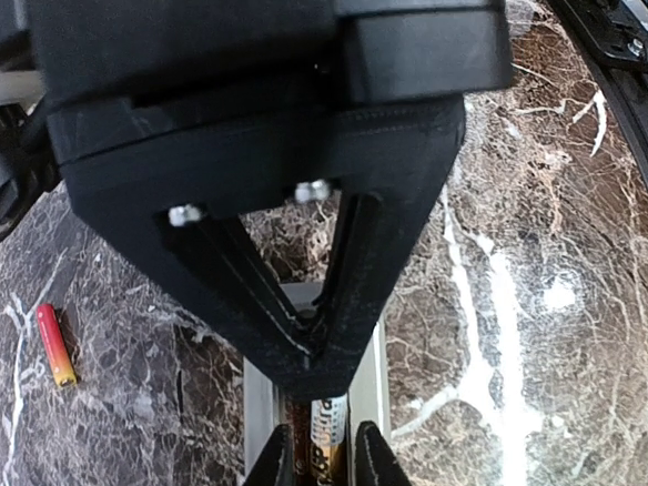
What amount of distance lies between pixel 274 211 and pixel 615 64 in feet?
0.77

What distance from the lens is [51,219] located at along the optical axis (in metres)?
0.18

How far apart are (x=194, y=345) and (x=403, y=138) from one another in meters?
0.13

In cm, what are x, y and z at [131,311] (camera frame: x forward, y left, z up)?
(15.4, 8.6, -3.1)

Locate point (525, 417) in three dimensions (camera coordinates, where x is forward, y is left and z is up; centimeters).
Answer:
(11.9, -7.6, -6.6)

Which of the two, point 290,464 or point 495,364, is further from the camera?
point 495,364

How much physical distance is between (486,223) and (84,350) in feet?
0.62

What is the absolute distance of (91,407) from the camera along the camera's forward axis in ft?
0.45

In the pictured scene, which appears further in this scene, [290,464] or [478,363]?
[478,363]

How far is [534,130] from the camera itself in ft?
0.55

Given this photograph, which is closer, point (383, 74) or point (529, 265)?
point (383, 74)

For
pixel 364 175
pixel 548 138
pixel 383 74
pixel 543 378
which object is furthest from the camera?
pixel 548 138

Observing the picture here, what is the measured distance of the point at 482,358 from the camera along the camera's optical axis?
130mm

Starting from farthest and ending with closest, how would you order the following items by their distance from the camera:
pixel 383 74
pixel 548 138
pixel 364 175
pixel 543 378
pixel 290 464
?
pixel 548 138 > pixel 543 378 > pixel 290 464 > pixel 364 175 > pixel 383 74

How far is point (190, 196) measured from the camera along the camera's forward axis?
0.06 metres

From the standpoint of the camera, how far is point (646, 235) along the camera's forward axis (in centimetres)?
13.8

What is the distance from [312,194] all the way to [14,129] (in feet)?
0.25

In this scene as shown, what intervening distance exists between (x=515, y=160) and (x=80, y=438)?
24.0 cm

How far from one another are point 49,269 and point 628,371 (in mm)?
284

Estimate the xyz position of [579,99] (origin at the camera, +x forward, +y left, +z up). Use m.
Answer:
(0.173, -0.146, 0.081)

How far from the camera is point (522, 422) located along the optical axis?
118mm

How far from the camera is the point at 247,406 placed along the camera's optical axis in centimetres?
11.8

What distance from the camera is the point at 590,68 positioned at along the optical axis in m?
0.18
